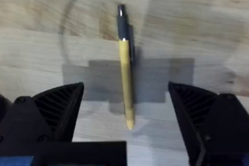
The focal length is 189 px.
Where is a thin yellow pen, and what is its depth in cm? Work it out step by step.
Pixel: (125, 66)
Edge pixels: (122, 4), (130, 129)
Size in pixels = sqrt((130 - 122)^2 + (129 - 4)^2) = 125 px
True size: about 14.4 cm
Depth = focal length * true size / size in pixels = 189 * 14.4 / 125 = 21.8 cm
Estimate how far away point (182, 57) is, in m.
0.200
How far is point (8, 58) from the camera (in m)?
0.216
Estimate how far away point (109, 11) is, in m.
0.189
